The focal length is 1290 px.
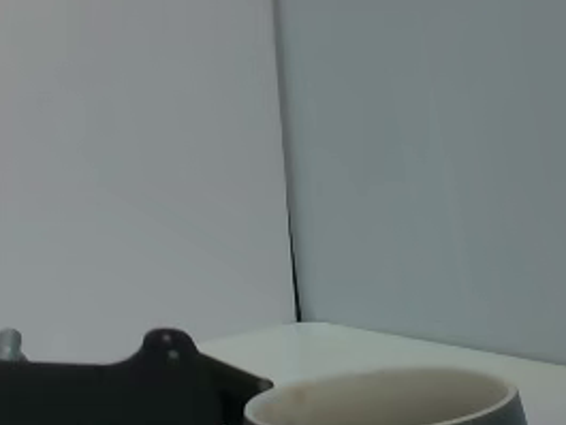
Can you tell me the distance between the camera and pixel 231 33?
3.099ft

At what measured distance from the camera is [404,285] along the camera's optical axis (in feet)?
2.896

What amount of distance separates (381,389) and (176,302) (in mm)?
533

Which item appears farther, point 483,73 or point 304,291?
point 304,291

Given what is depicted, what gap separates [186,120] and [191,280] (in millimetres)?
116

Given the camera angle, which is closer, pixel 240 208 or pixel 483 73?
pixel 483 73

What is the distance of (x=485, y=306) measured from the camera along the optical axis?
0.817 metres

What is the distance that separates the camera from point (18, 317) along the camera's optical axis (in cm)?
86.8

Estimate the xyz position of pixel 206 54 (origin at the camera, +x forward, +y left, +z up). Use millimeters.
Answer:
(935, 55, 113)

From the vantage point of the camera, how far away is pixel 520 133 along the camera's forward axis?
2.521ft

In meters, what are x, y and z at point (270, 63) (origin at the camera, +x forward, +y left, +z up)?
(0.964, 0.010, 0.110)

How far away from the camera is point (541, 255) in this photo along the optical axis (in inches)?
30.24

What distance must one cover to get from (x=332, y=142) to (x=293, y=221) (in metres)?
0.085

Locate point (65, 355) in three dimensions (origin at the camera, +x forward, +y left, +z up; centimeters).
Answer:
(88.8, 15.1, -9.9)

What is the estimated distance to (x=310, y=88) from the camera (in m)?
0.938

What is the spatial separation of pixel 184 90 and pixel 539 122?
0.280 meters

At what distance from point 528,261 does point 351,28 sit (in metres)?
0.215

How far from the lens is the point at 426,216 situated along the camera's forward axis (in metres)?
0.852

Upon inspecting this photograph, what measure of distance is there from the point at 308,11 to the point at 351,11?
51 millimetres

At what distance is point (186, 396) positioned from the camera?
0.443m
